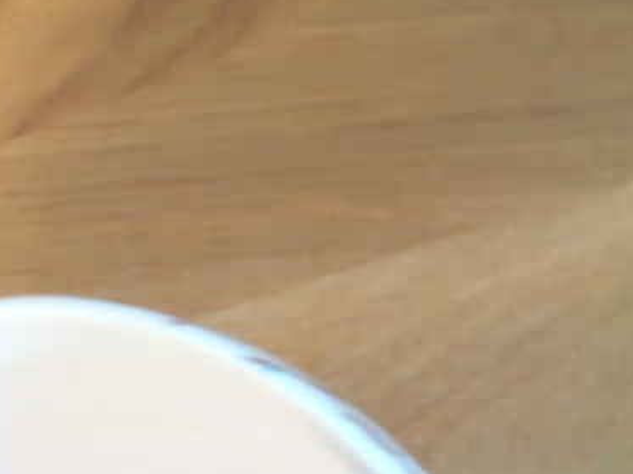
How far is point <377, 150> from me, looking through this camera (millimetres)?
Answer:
Roughly 199 millimetres.
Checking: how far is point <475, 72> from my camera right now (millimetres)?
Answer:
196 millimetres from the camera.
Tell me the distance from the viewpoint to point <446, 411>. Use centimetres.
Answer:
I'd say 18.9 centimetres.
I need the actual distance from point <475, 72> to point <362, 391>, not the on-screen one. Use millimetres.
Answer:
Around 63 millimetres, point to point.
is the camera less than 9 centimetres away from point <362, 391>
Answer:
nope
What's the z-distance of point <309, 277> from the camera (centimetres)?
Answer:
Approximately 20.0 centimetres.
